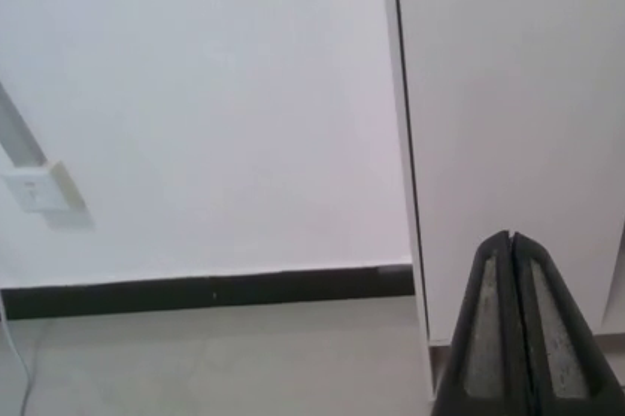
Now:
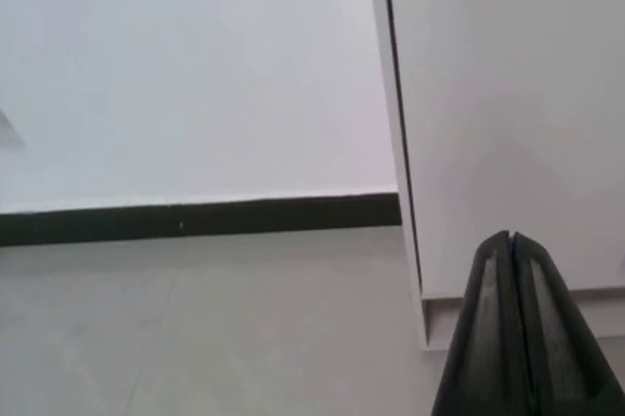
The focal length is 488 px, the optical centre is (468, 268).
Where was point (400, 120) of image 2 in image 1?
[413, 183]
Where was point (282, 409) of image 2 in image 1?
out of view
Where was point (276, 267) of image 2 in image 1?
[298, 331]
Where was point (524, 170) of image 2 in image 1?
[513, 224]
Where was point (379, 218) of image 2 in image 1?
[394, 289]
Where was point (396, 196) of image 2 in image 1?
[406, 266]
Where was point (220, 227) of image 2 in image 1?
[249, 296]
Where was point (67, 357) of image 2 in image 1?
[104, 412]
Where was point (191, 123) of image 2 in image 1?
[235, 204]
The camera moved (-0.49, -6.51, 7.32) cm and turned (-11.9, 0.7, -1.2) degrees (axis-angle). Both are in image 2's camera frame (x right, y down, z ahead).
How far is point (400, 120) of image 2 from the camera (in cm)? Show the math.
Match in image 1: (413, 183)
Lens distortion: small
With the camera's turn undone = (413, 183) rotated by (11.9, -0.7, 1.2) degrees = (406, 71)
Parallax in y = 71 - 120 = -49 px
Pixels from centre = 71 - 268 = -197 px
Depth = (focal length * move down - pixels from centre * move ahead) / parallax = (488 * (-6.51) - (-197) * 7.32) / (-49) = (-3176.88 - (-1442.04)) / (-49) = -1734.84 / (-49) = 35.4 cm
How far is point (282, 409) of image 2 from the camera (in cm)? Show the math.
Match in image 1: out of view, so can't triangulate
Depth by eye: about 58.2 cm
